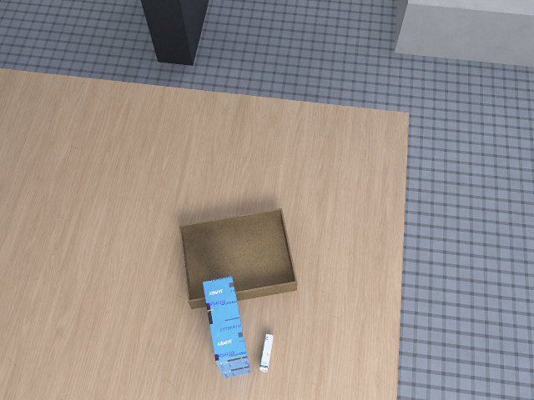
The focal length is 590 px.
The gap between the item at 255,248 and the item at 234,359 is 0.5 centimetres.
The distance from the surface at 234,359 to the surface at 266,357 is 12.2 centimetres.
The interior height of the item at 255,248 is 4.4 centimetres.
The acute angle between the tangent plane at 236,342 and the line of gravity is 90°.
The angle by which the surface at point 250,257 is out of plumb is 90°.
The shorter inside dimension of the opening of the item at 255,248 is 14.4 centimetres.
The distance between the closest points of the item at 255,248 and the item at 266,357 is 7.5 centimetres.
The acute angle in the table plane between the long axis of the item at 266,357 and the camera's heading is 12°.
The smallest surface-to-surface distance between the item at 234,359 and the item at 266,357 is 1.7 centimetres.
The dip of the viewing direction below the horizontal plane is 64°.
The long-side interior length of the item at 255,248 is 19.1 centimetres.
